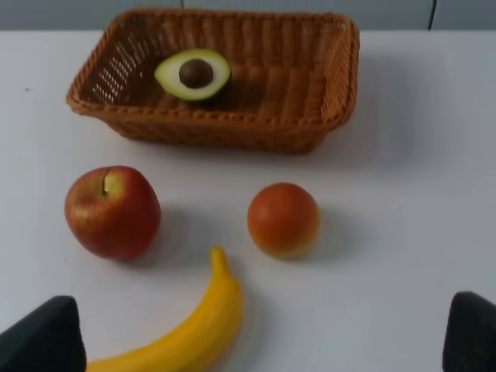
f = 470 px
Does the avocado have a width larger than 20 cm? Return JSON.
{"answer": false}
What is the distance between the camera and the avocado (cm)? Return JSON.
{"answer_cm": 53.9}
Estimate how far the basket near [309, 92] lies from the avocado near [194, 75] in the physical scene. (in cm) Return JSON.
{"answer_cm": 13.9}
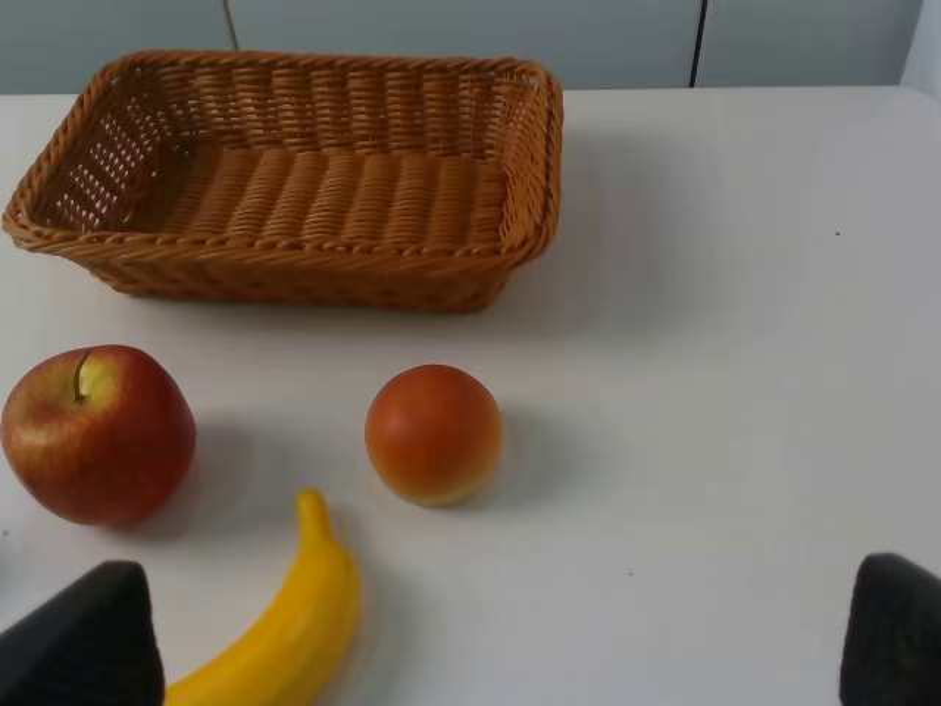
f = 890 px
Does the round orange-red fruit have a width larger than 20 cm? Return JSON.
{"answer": false}
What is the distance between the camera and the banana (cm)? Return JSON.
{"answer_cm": 35.6}
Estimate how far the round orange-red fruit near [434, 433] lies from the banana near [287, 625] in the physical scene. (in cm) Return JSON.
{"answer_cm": 10.2}
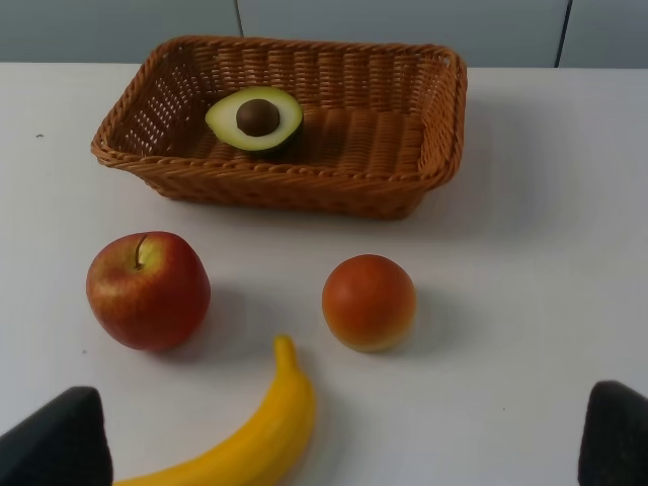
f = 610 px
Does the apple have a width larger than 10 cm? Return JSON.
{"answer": false}
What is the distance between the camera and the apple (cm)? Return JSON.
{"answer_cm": 39.4}
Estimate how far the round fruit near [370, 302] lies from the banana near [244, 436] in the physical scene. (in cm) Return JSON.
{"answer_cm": 11.5}
